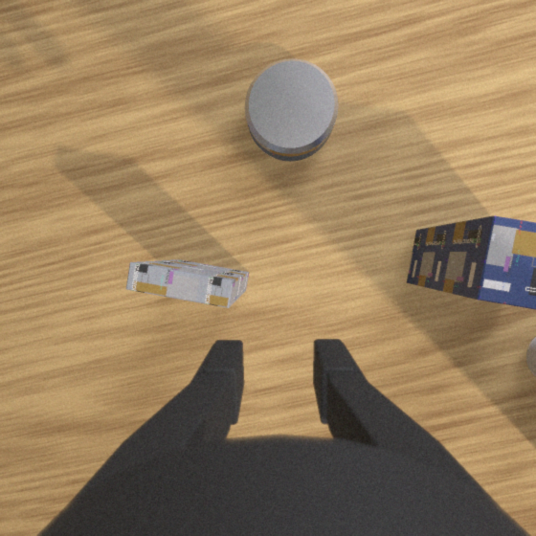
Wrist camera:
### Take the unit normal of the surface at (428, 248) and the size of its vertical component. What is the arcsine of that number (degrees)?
roughly 0°

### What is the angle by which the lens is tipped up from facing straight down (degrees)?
roughly 3°

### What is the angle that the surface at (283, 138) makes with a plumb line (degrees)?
roughly 90°

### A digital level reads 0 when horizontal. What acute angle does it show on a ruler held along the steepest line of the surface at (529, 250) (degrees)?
roughly 0°

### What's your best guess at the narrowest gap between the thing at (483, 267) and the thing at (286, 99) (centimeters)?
roughly 12.4 centimetres

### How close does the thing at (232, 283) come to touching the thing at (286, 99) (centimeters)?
roughly 11.6 centimetres

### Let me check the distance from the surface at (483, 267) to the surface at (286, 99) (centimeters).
roughly 21.4 centimetres

